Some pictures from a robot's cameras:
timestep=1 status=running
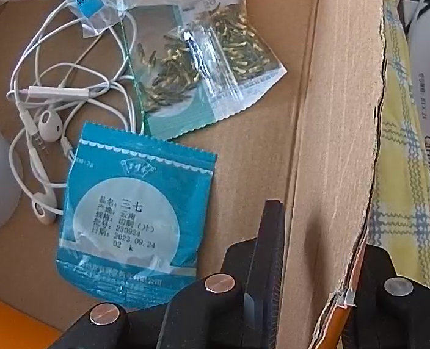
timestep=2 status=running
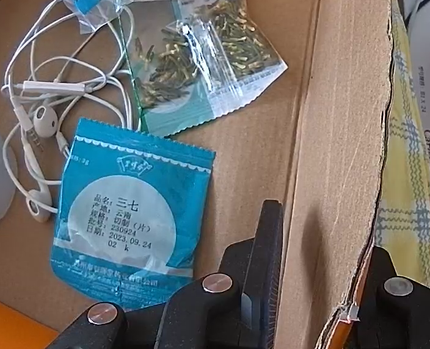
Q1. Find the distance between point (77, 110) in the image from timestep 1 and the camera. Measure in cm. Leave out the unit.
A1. 19.6

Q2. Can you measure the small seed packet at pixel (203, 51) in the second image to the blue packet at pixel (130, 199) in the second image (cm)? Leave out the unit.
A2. 8.1

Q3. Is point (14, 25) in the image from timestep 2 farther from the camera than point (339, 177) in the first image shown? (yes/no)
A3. yes

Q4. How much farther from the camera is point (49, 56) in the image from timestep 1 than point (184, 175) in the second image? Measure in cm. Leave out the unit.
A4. 4.9

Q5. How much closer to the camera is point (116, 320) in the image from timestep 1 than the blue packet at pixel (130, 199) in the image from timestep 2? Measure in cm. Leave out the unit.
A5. 8.2

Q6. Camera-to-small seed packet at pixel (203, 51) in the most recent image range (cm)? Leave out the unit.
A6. 18.2

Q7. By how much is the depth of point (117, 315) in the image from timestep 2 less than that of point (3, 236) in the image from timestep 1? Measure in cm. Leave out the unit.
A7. 10.2

